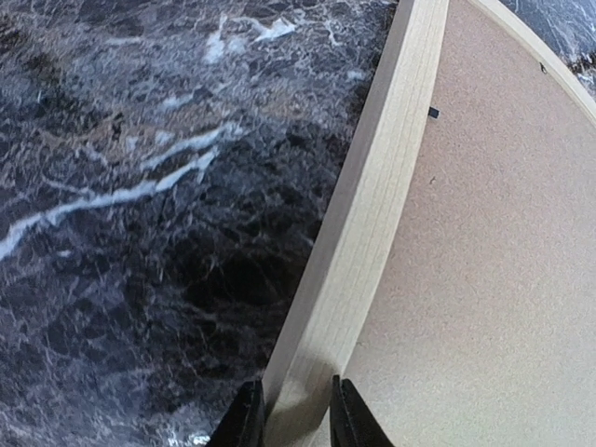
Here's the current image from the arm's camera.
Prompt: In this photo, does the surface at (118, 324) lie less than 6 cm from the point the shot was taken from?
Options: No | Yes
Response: No

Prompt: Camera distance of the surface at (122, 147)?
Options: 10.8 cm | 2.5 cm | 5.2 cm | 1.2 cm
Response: 10.8 cm

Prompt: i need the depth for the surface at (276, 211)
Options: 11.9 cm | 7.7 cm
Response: 11.9 cm

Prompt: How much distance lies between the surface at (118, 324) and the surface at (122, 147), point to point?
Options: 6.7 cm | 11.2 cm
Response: 6.7 cm

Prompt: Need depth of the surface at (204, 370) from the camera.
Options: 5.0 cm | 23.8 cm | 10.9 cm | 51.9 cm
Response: 10.9 cm

